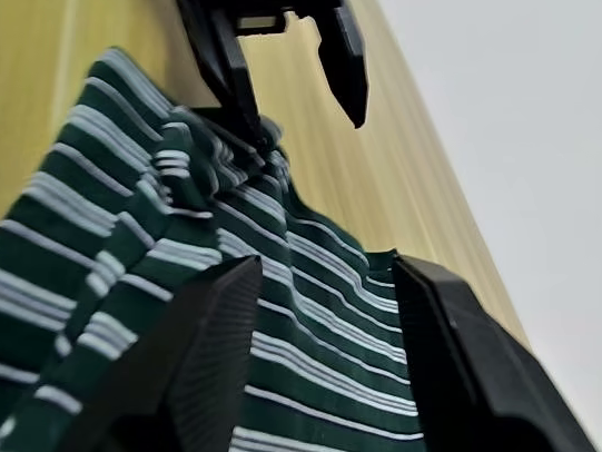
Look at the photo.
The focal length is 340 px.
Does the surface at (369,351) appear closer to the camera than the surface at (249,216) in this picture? no
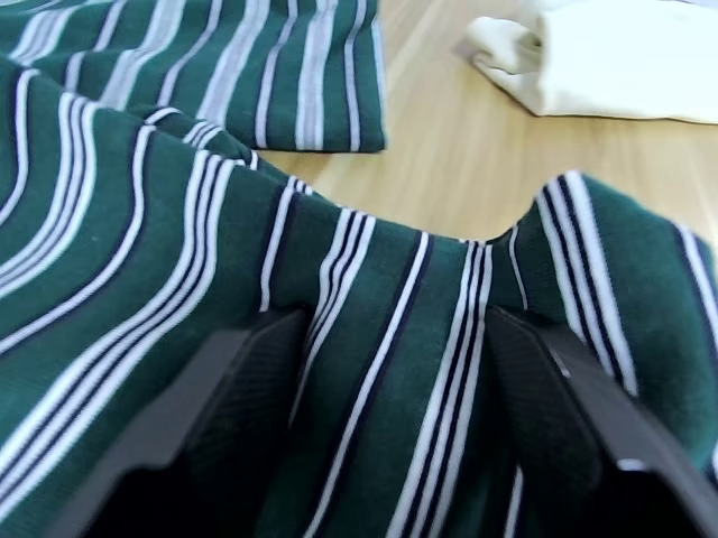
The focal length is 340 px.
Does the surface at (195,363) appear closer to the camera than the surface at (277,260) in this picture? yes
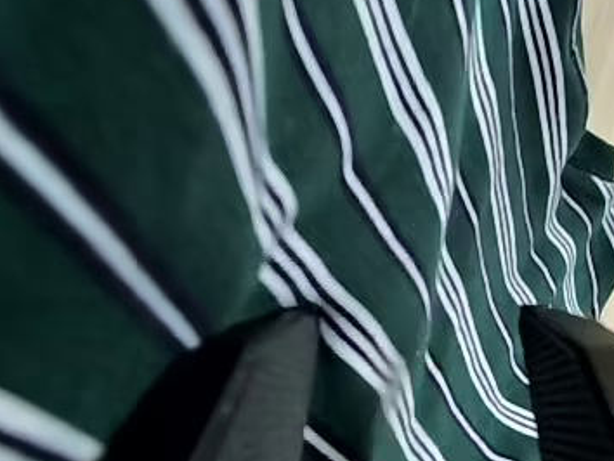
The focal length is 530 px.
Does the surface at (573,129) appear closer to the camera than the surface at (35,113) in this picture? no
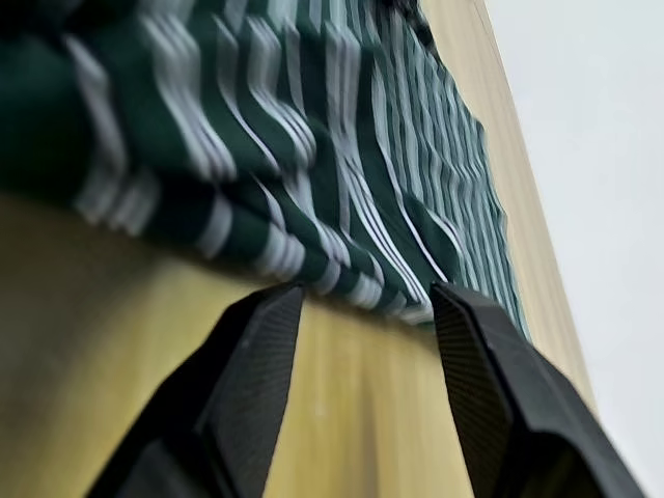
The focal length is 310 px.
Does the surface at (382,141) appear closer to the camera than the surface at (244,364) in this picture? no
